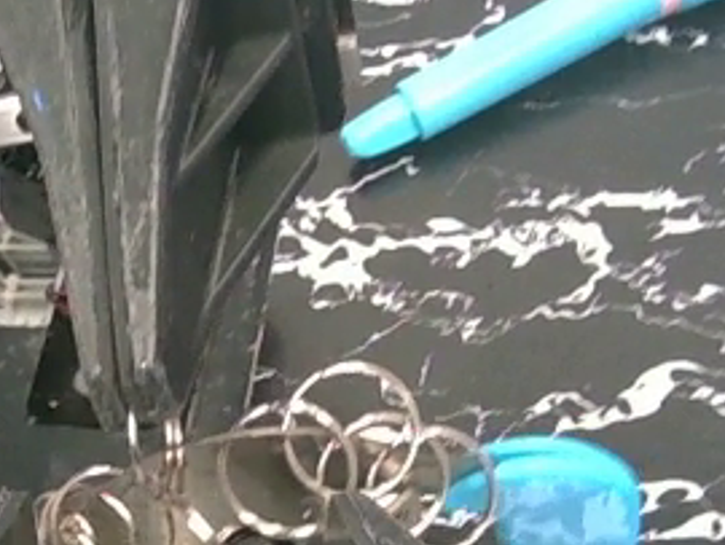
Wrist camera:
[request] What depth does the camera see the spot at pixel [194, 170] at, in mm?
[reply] 169 mm
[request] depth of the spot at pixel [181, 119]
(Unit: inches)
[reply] 6.4 in
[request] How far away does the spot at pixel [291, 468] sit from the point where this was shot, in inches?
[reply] 6.4 in
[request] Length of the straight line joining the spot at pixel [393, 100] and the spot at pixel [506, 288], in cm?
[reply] 11.5 cm
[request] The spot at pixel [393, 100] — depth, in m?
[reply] 0.549 m
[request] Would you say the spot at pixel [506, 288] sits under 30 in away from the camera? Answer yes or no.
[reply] yes
